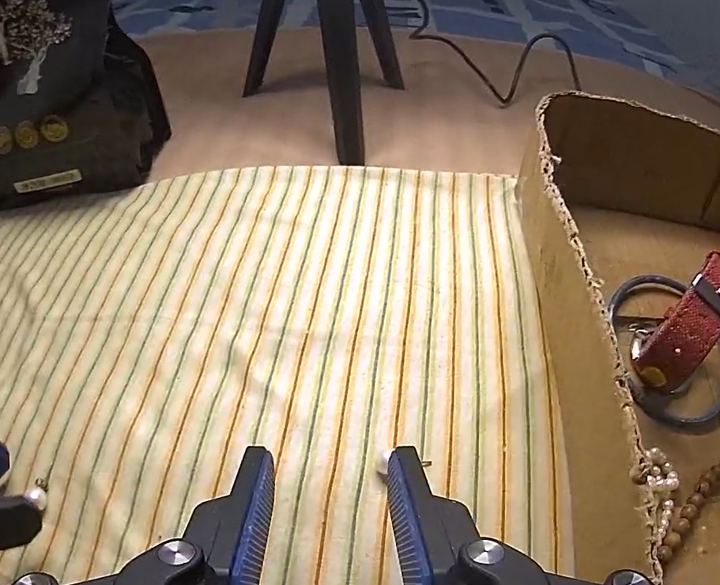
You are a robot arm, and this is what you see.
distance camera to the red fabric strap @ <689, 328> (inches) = 5
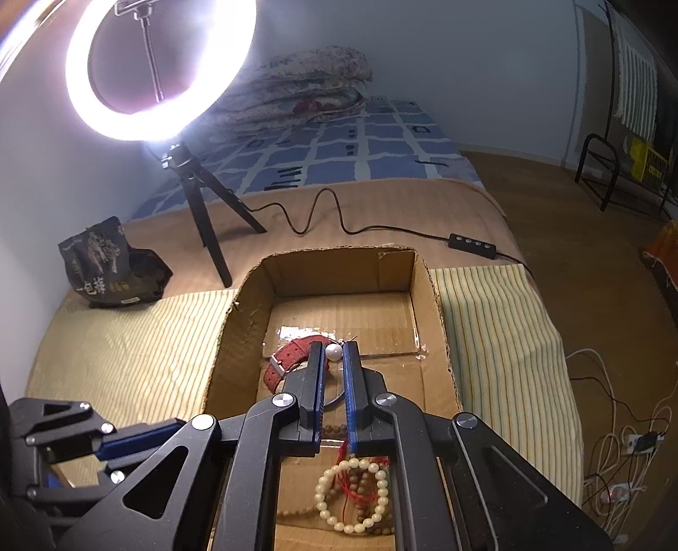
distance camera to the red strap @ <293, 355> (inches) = 7
